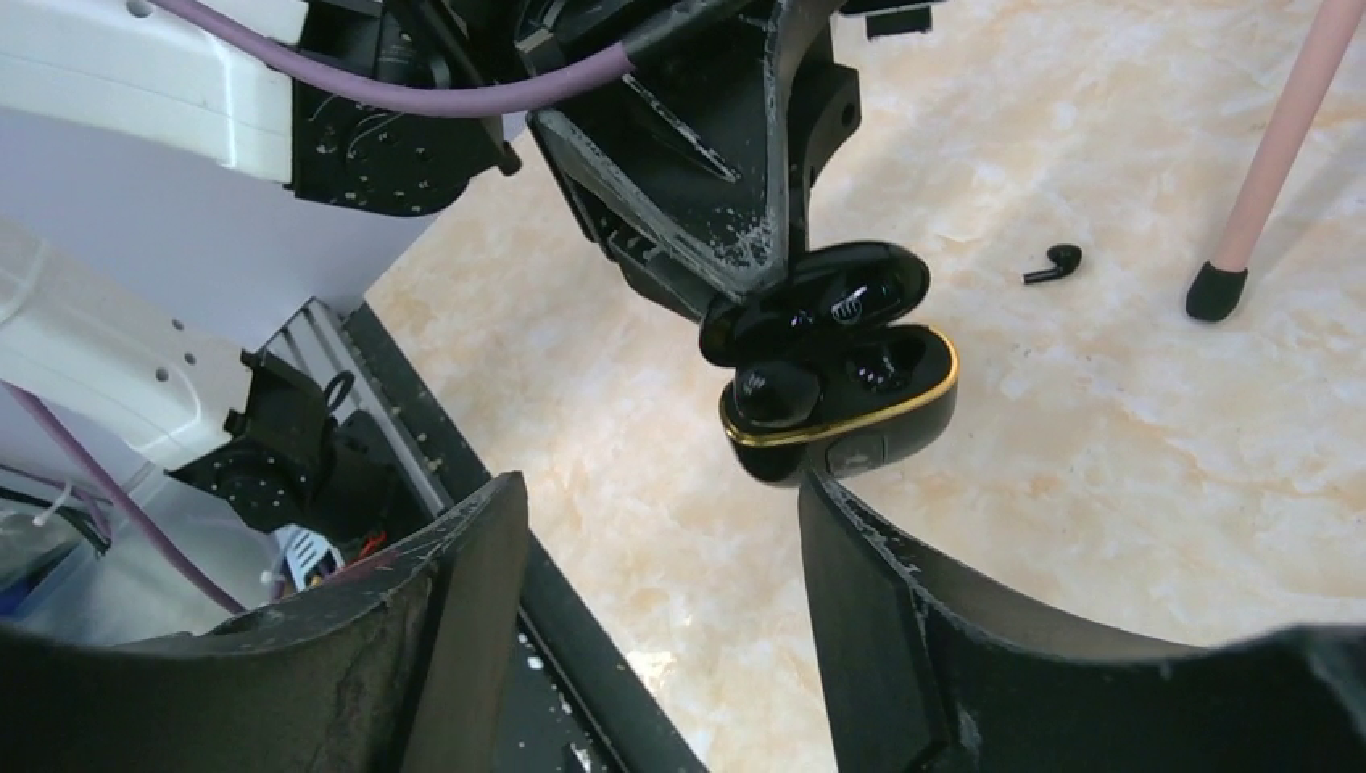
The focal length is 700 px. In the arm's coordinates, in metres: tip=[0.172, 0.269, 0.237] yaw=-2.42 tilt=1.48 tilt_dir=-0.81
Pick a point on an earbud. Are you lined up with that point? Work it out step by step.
Earbud: at (775, 387)
Spot straight below the gripper: (881, 690)
Gap right in the picture ≈ 0.026 m, after correcting for the viewing angle (in raw pixels, the point is left of the landing spot)
Gap up in the picture ≈ 0.019 m
Picture right, in the arm's axes = (cos(yaw), sin(yaw)) = (cos(-2.42), sin(-2.42)) = (-0.751, -0.661)
Picture up, in the arm's axes = (-sin(yaw), cos(yaw)) = (0.661, -0.751)
Move = gap right × picture right + gap up × picture up = 0.026 × (-0.751, -0.661) + 0.019 × (0.661, -0.751) = (-0.007, -0.031) m
New position = tip + move = (0.172, 0.269) + (-0.007, -0.031) = (0.165, 0.238) m
Distance to move = √((-0.007)² + (-0.031)²) = 0.032 m
Lined up (within 0.02 m)? 0.032 ≥ 0.02, so no
